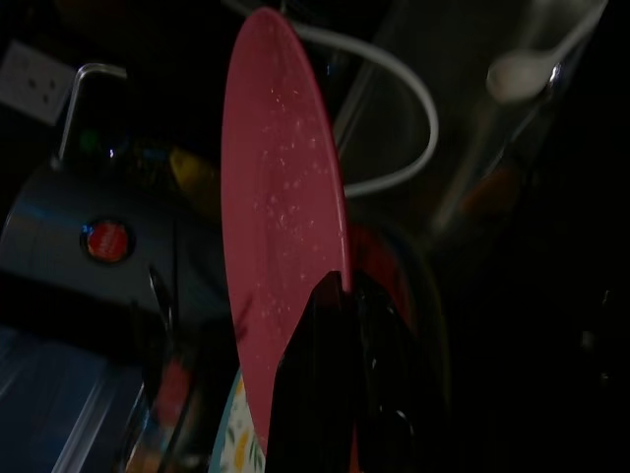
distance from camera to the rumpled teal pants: not in view
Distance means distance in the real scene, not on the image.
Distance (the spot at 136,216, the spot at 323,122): 34.8 centimeters
